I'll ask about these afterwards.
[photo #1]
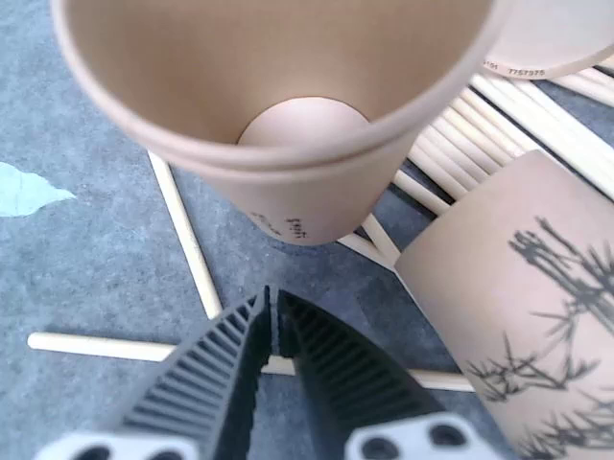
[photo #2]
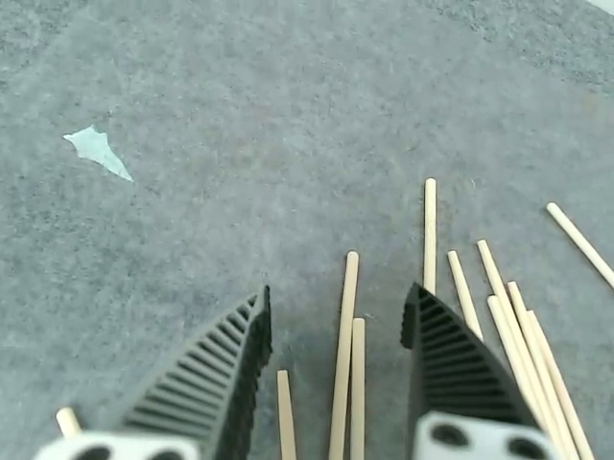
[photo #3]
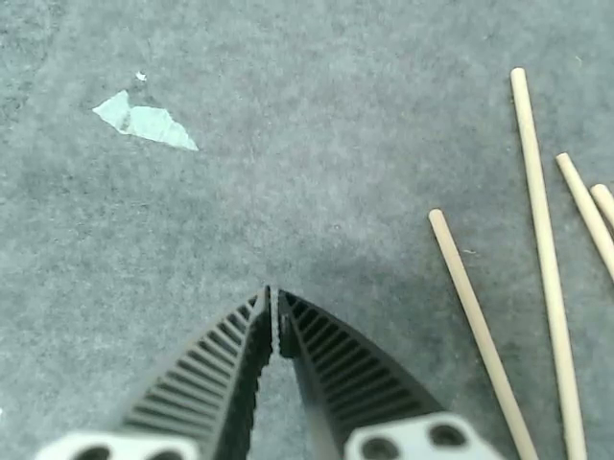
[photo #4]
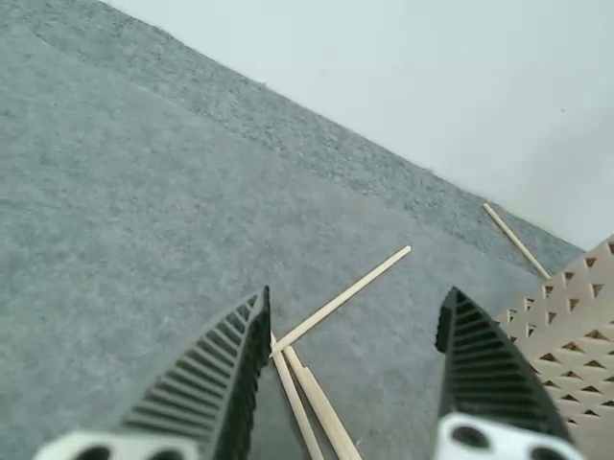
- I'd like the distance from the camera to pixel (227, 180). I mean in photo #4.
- 0.26 m
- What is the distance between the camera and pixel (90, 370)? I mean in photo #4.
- 0.18 m
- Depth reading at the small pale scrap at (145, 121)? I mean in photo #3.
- 0.17 m
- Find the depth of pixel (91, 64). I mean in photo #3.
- 0.17 m
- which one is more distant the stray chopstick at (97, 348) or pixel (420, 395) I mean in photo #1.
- The stray chopstick at (97, 348)
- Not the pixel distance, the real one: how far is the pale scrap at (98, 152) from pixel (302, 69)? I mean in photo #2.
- 0.09 m
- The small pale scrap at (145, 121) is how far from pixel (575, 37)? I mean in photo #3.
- 0.17 m
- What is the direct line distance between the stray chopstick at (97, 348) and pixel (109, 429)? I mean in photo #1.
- 0.09 m
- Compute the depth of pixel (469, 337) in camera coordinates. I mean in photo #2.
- 0.10 m
